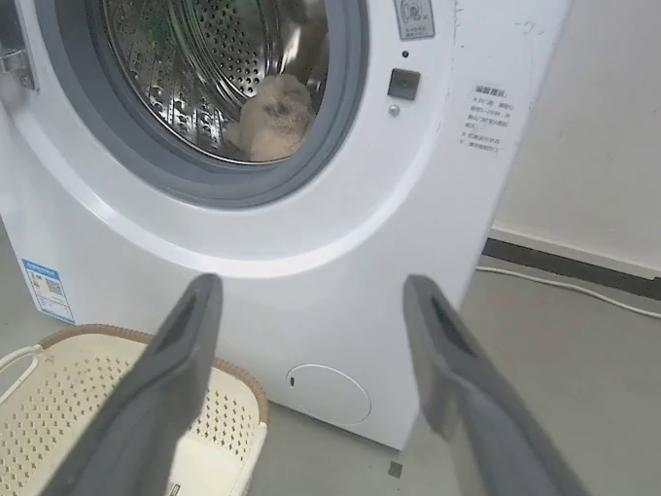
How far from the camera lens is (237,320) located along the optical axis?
1.888ft

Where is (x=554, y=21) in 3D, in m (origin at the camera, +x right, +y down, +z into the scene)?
(0.143, -0.145, 0.314)

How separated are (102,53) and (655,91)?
81.4cm

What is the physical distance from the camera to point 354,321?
1.684 ft

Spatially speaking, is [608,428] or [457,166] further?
[608,428]

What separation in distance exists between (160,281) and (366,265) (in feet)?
0.905

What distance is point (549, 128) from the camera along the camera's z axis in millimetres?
866

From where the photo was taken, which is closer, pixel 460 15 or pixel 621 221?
pixel 460 15

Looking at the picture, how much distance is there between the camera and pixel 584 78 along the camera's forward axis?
80.8 cm

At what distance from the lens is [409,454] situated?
64.7 cm

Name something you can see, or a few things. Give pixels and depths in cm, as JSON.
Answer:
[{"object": "machine", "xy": [263, 236], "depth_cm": 51.1}]

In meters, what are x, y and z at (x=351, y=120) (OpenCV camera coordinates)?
(0.017, -0.110, 0.417)

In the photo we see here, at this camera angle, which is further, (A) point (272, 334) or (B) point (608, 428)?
(B) point (608, 428)

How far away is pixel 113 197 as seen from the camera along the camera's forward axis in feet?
1.825

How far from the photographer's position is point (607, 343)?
2.817 ft

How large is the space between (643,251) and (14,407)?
104.5 centimetres

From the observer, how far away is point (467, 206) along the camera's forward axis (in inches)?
15.77

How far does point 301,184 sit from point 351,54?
13.2 cm
